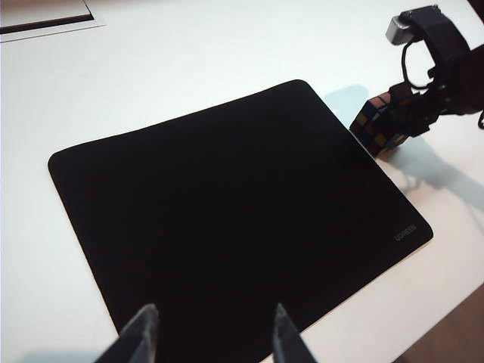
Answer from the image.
required lateral move for the cube at pixel (373,125):
right
remaining stroke from the jaw tips to the cube at pixel (373,125):
14.5in
